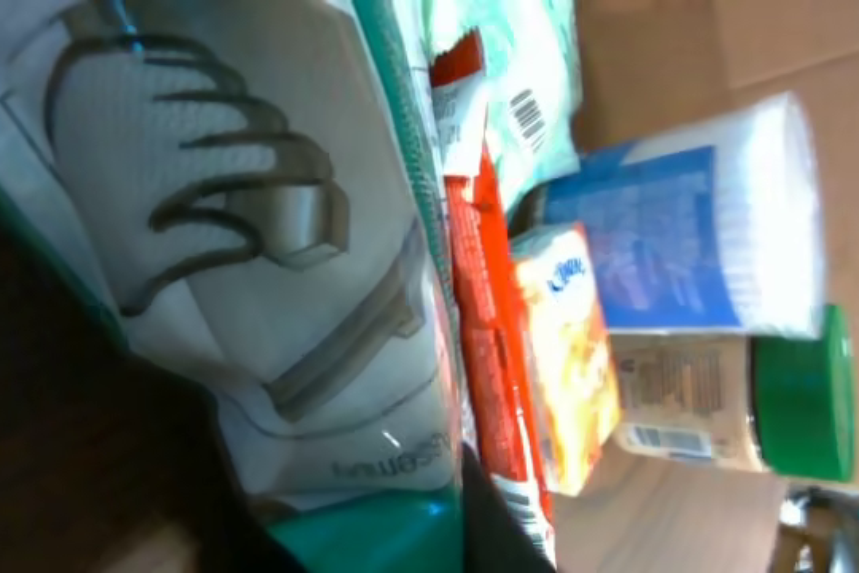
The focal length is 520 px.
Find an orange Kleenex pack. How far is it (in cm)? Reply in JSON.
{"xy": [567, 328], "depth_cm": 15.1}
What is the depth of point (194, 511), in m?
0.103
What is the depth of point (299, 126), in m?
0.060
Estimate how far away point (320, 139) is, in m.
0.061
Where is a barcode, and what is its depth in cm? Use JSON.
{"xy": [527, 113], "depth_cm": 16.7}
